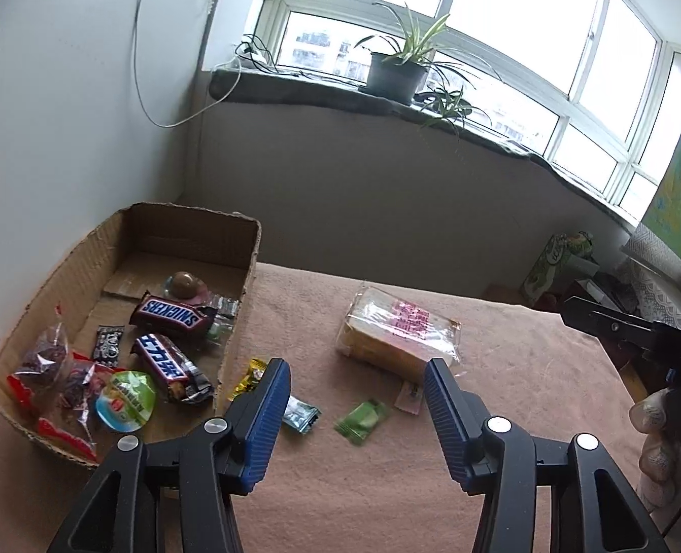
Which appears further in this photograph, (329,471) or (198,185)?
(198,185)

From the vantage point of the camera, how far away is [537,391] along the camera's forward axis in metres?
0.296

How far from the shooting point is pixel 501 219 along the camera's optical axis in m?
0.827

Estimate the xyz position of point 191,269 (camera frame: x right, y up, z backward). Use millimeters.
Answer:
(-164, 8, -315)

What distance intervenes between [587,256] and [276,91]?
3.408ft

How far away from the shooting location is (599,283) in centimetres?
84.2

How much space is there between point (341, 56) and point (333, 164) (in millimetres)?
883

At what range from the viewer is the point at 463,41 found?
108.6 cm

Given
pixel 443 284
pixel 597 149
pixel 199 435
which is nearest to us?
pixel 199 435

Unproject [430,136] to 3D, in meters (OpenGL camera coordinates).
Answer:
(0.212, 0.339, -0.677)

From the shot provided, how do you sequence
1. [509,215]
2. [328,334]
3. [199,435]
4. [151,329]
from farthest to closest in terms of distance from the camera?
[509,215] > [328,334] > [151,329] > [199,435]

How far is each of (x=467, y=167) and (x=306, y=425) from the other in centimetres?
73.9

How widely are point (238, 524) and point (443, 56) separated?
1.673m

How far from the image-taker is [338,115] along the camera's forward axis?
642 millimetres

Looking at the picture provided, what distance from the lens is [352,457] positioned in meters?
0.204

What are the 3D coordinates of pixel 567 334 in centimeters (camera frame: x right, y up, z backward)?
(36.8, -9.3, -40.5)

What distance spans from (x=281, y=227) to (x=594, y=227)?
107.4 centimetres

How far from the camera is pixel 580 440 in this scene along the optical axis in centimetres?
5.7

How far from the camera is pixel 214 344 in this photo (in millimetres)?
249

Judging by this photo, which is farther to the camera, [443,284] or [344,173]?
[443,284]

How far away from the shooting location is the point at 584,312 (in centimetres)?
14.1

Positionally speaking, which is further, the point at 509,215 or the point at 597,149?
the point at 597,149

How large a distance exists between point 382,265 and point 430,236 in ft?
0.526
